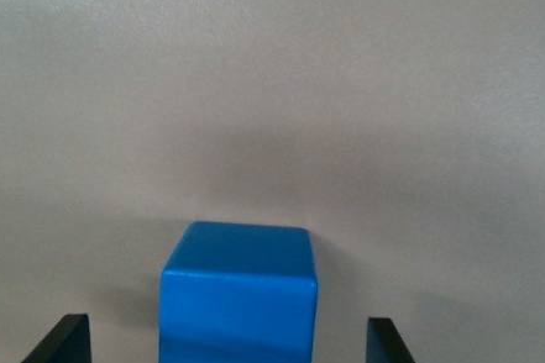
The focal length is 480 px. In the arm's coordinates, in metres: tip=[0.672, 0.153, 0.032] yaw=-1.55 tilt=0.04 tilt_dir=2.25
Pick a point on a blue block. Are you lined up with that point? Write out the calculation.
Blue block: pixel (239, 283)
Going straight down, the gripper lands at: (233, 330)
Gap right in the image ≈ 0.003 m
Gap up in the image ≈ 0.024 m
Image right, in the arm's axes = (cos(yaw), sin(yaw)) = (cos(-1.55), sin(-1.55)) = (0.021, -1.000)
Image up, in the arm's axes = (-sin(yaw), cos(yaw)) = (1.000, 0.021)
Move = gap right × image right + gap up × image up = 0.003 × (0.021, -1.000) + 0.024 × (1.000, 0.021) = (0.024, -0.002) m
New position = tip + move = (0.672, 0.153) + (0.024, -0.002) = (0.696, 0.151) m
Length of the move = √(0.024² + (-0.002)²) = 0.024 m
Lined up (within 0.02 m)? 0.024 ≥ 0.02, so no
